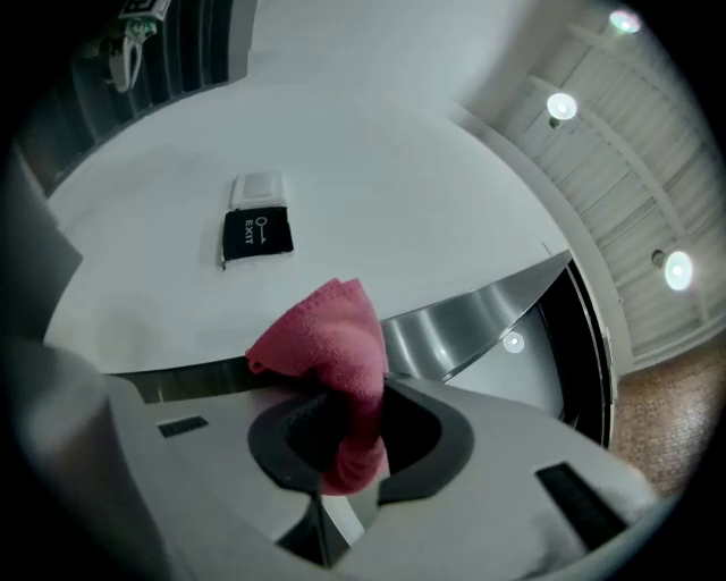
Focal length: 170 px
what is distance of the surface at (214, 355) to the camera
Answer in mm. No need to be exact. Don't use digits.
One hundred twenty-four millimetres
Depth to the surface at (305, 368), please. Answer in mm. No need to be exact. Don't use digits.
Seventy-eight millimetres
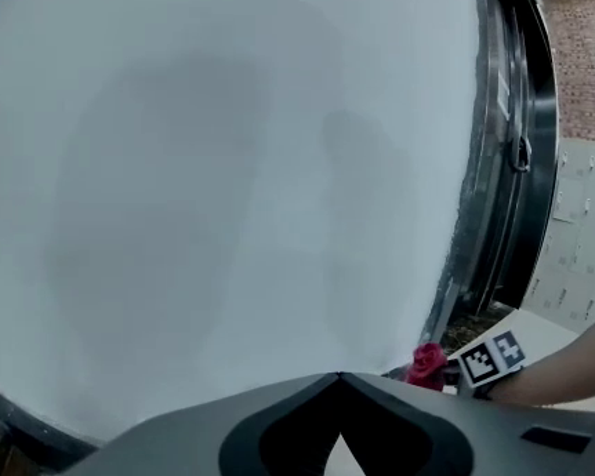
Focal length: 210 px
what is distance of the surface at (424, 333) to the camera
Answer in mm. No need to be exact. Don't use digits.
Four hundred six millimetres
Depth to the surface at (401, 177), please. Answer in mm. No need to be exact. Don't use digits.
Two hundred ninety-nine millimetres
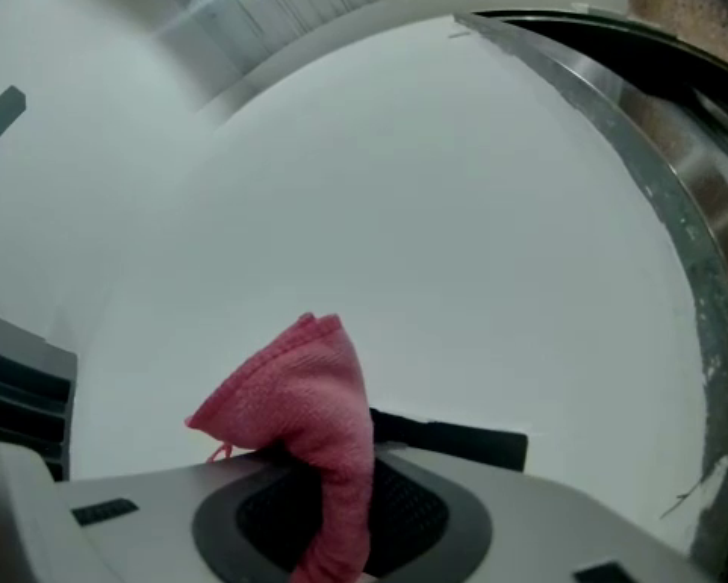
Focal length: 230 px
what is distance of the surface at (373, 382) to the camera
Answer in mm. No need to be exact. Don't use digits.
One hundred fifteen millimetres
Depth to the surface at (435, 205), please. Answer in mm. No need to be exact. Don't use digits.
One hundred fifty-eight millimetres
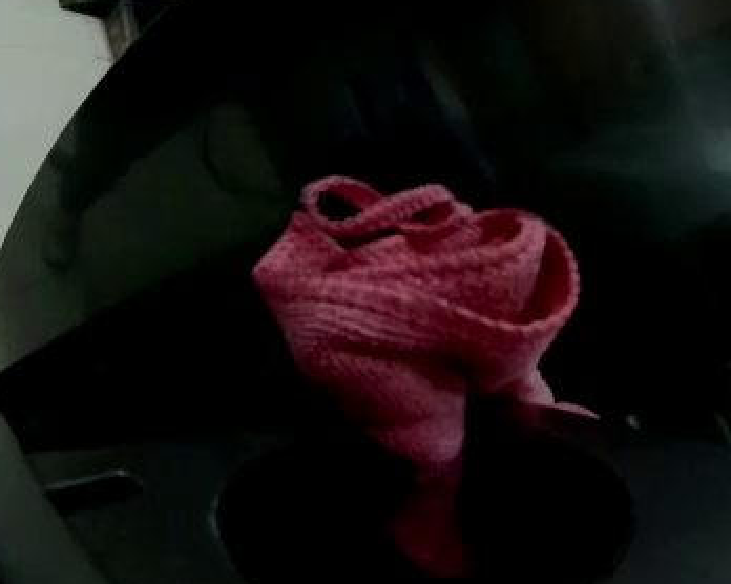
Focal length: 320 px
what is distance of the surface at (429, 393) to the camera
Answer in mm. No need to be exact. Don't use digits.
Eighty-four millimetres
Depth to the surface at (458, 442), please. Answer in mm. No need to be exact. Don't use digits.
Eighty-nine millimetres
